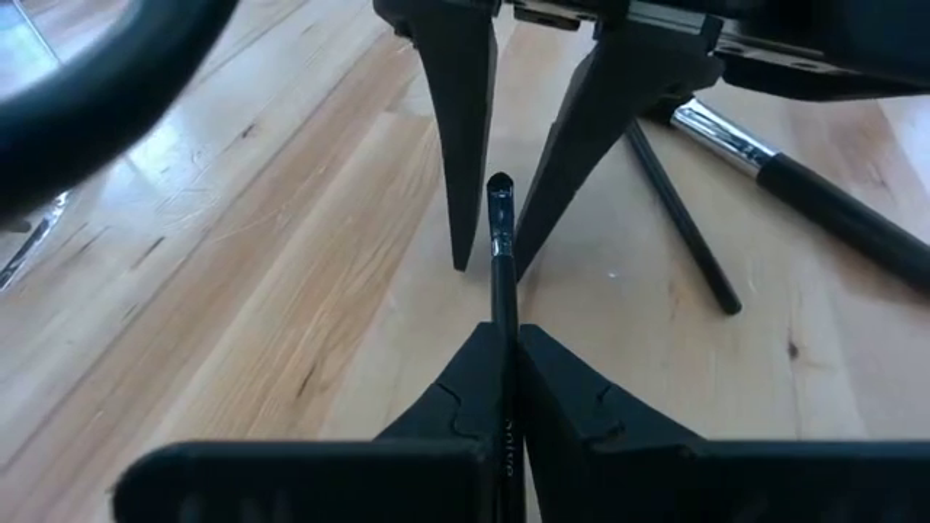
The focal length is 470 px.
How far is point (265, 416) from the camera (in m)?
0.128
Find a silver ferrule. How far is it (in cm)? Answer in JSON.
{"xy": [705, 125], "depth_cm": 19.2}
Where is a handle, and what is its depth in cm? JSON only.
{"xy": [789, 180], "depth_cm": 16.5}
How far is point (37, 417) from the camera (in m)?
0.132
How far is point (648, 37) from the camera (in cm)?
10.8
